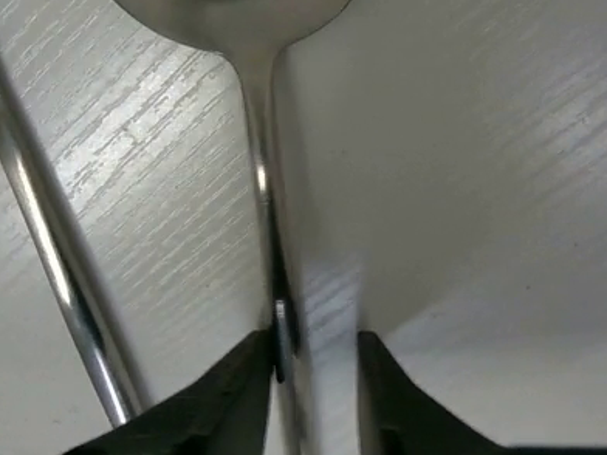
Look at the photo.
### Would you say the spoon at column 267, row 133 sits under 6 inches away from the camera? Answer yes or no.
yes

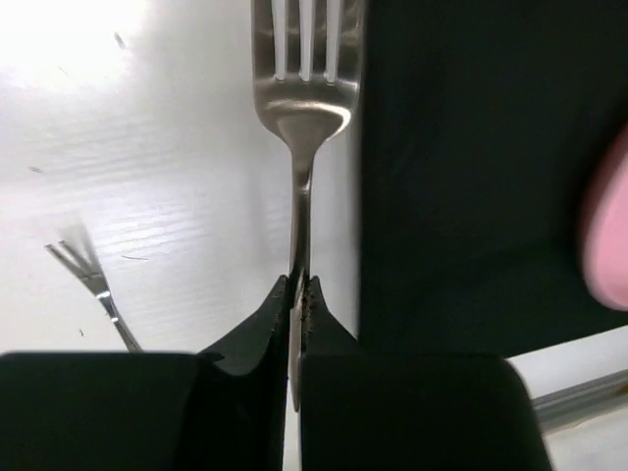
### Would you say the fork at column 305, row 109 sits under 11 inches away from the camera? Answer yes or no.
yes

